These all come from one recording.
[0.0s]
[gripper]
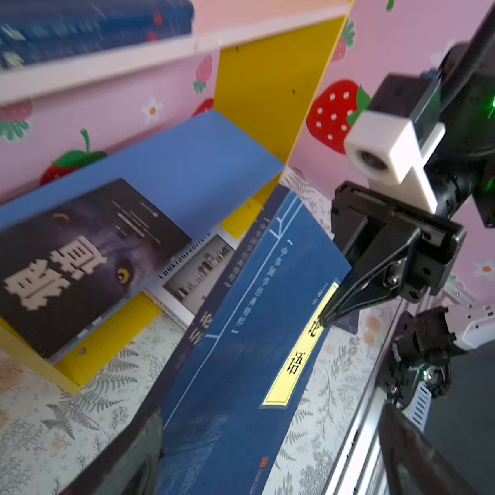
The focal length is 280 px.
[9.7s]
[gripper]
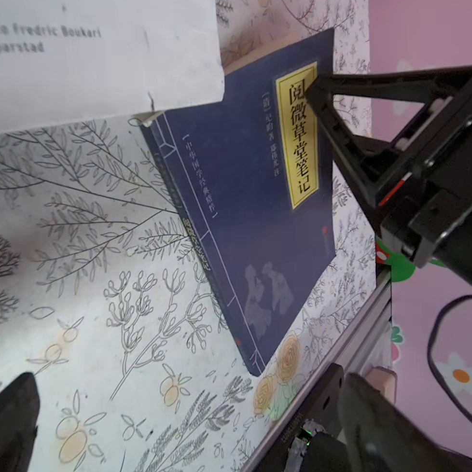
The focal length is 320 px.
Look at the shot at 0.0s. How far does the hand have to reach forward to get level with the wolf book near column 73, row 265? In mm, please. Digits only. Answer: 242
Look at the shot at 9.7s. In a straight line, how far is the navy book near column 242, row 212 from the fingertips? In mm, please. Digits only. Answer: 121
